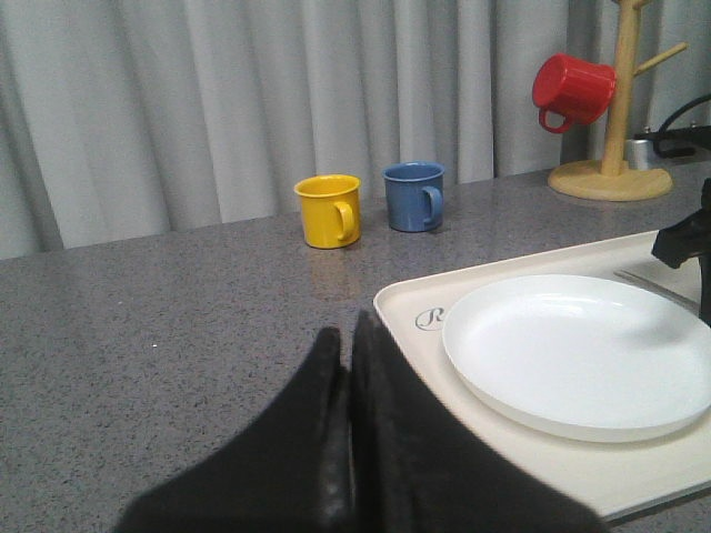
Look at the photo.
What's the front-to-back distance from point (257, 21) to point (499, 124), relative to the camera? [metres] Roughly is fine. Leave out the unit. 0.13
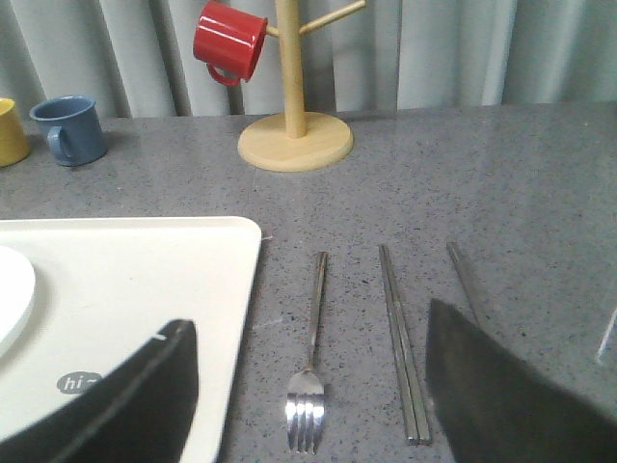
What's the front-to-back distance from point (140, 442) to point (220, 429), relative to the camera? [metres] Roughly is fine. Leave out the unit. 0.21
